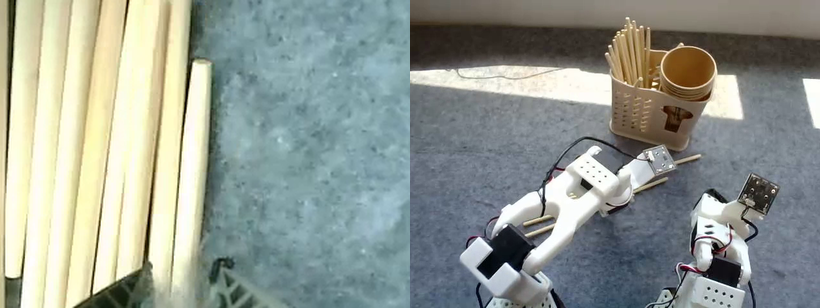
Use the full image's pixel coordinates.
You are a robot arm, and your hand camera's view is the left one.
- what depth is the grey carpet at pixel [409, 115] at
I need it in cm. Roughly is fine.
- 12 centimetres
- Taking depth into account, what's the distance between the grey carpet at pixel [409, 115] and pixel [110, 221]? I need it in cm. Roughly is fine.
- 7 centimetres
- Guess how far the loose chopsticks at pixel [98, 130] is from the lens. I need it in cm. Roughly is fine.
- 13 centimetres
